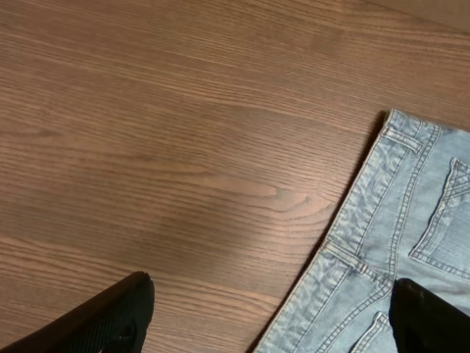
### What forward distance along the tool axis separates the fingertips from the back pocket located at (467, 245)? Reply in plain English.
24.4 cm from the fingertips.

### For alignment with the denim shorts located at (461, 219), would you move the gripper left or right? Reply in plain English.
That's right.

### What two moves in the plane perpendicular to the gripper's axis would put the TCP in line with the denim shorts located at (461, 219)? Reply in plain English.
Aligning the claw with the denim shorts located at (461, 219) in gripper coordinates takes 23.2 cm to the right and 14.7 cm down.

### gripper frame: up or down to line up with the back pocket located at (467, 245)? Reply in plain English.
In the gripper frame, the vertical direction toward the back pocket located at (467, 245) is down.

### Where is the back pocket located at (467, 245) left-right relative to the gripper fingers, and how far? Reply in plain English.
For the back pocket located at (467, 245): 23.9 cm to the right.

